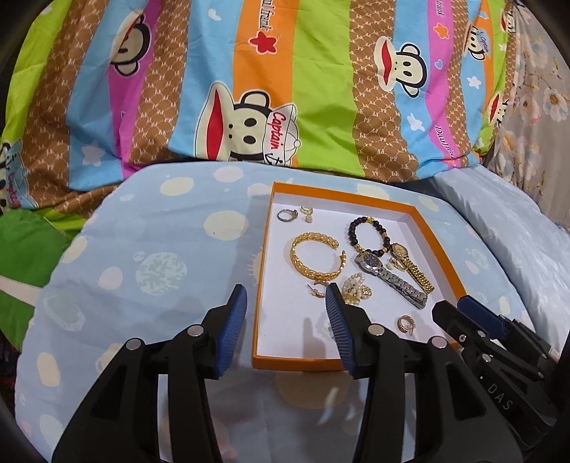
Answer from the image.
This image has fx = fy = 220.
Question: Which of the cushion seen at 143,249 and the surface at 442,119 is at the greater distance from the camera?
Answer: The surface at 442,119 lies farther out.

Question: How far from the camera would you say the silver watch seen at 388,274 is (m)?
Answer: Roughly 0.206 metres.

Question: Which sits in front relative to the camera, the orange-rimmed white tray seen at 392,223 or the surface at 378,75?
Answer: The orange-rimmed white tray seen at 392,223 is in front.

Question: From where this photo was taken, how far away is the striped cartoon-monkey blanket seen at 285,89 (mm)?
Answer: Roughly 392 millimetres.

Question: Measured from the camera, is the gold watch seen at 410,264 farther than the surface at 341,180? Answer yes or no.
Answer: no

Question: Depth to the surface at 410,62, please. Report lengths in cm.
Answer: 41.6 centimetres, roughly.

